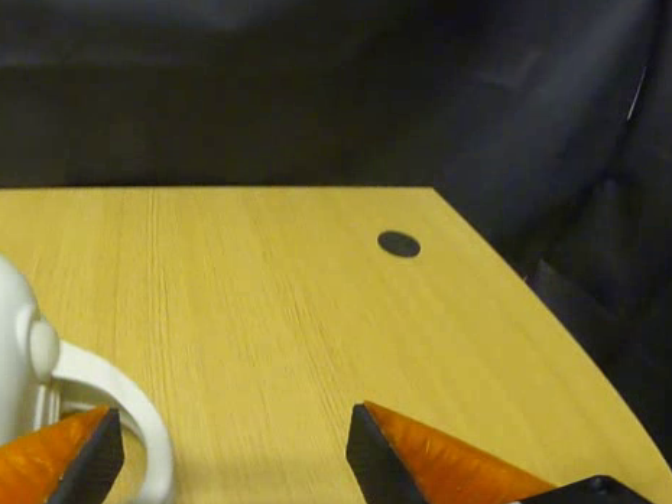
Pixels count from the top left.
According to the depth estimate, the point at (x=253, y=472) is 241 millimetres from the camera.
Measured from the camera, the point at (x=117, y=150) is 426 millimetres away.
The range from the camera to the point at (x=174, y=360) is 296 millimetres.
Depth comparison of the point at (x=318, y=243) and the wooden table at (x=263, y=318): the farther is the point at (x=318, y=243).
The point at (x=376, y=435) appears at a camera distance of 128 millimetres.
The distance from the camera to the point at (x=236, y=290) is 370 millimetres.
